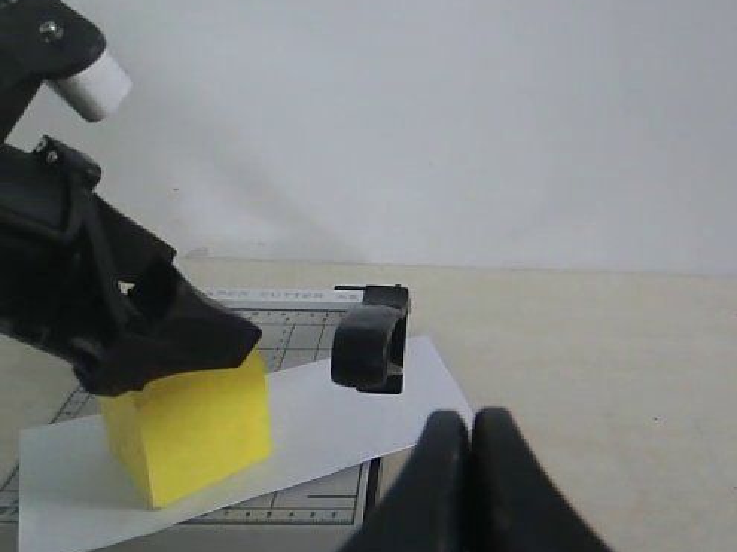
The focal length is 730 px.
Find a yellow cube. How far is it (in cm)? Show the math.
Position in the image: (194, 429)
Edges: (116, 458), (267, 407)
Size in the image = sqrt((267 - 116)**2 + (458 - 407)**2) = 159 px
Real size ~ 7.6 cm
Depth = focal length * real size / size in the image = 730 * 7.6 / 159 = 34.9 cm
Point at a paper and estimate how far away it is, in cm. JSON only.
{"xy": [81, 505], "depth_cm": 34.7}
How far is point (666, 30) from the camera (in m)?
0.573
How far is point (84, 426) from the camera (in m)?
0.396
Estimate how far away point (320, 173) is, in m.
0.628
